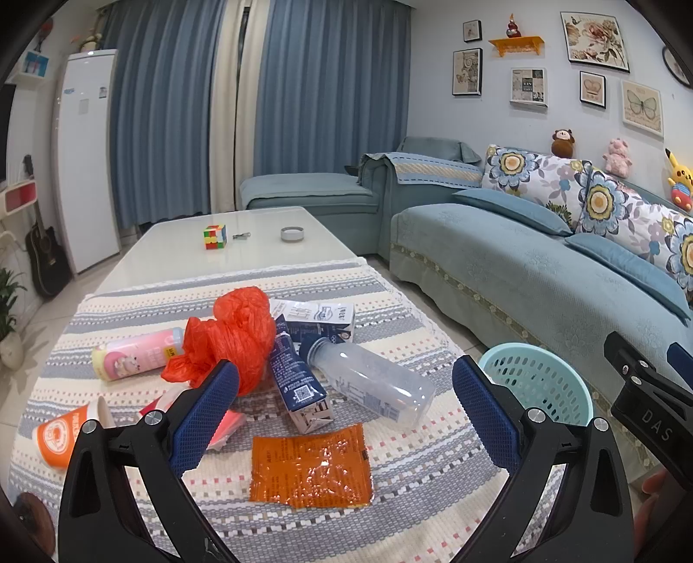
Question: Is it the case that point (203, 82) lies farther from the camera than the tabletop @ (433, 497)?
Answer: yes

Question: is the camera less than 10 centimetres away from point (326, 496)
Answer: no

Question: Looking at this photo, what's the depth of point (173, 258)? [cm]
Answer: 60.5 centimetres

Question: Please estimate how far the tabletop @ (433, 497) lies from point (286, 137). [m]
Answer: 2.399 metres

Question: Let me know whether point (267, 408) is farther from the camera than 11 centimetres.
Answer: yes

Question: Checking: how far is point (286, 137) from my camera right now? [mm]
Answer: 1979 millimetres

